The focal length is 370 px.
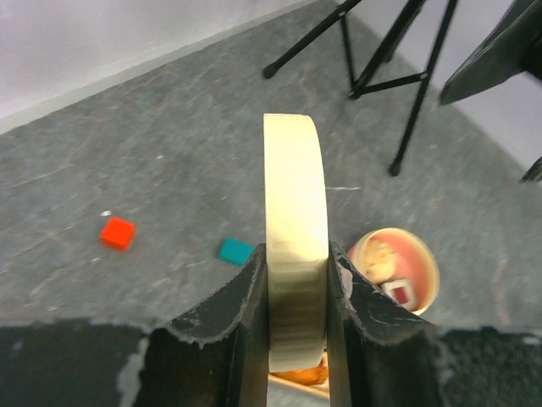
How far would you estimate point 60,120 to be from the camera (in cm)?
47.2

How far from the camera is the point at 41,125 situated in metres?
0.463

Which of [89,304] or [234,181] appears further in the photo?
[234,181]

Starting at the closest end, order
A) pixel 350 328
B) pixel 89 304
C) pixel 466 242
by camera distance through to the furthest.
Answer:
pixel 350 328
pixel 89 304
pixel 466 242

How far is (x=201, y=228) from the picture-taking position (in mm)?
456

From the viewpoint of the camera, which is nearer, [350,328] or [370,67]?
[350,328]

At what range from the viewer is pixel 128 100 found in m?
0.512

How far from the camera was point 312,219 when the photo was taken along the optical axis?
12.1 cm

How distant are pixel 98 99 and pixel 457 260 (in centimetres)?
56.1

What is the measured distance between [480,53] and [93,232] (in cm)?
40.3

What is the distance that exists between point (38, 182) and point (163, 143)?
0.146 metres

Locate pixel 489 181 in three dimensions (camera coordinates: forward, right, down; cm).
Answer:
(64.2, 40.4, -4.2)

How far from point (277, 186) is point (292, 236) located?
0.018 metres

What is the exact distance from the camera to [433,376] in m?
0.030

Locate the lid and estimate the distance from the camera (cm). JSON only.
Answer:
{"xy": [296, 203], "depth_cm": 12.2}

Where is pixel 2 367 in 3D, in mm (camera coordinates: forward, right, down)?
(33, -23, 14)

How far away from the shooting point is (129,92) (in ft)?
1.698

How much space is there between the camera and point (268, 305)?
0.095 m
